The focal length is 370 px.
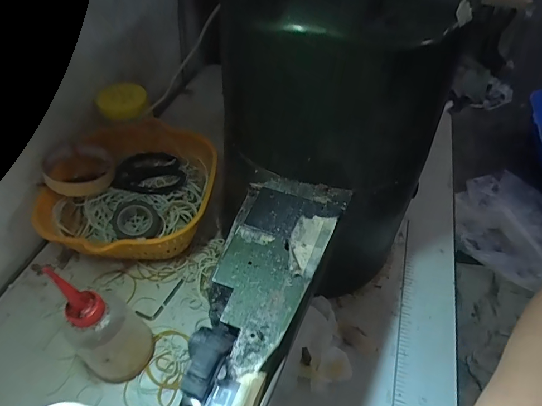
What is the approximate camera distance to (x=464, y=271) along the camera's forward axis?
1.30 metres

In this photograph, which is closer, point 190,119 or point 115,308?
point 115,308

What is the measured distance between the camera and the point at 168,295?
45.1 centimetres

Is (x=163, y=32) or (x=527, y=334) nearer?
(x=527, y=334)

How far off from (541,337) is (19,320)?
1.630 ft

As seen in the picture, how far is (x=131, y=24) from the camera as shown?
0.59 m

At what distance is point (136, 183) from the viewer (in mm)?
490

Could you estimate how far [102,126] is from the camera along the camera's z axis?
0.54 m

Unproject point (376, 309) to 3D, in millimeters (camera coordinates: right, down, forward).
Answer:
(127, 129, 451)

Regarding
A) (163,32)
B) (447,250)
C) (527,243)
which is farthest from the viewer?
(527,243)

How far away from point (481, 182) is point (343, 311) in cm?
132.3

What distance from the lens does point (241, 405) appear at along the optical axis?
0.21 metres

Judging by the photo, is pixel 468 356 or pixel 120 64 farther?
pixel 468 356

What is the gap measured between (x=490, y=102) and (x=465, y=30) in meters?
1.81

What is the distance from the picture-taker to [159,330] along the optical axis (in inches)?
16.57

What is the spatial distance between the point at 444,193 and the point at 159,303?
1.478ft

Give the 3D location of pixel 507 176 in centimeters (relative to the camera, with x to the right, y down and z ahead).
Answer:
(96.6, -10.8, 152.8)

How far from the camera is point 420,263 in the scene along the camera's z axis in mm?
499

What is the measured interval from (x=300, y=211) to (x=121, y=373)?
25.4 centimetres

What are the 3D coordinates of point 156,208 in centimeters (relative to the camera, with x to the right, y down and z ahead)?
(-14.6, 0.7, 47.8)

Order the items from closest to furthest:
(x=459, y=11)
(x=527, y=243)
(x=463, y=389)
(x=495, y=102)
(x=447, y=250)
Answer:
(x=459, y=11) → (x=447, y=250) → (x=463, y=389) → (x=527, y=243) → (x=495, y=102)

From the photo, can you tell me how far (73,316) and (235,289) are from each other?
0.15 meters

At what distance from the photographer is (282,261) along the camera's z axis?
274 millimetres
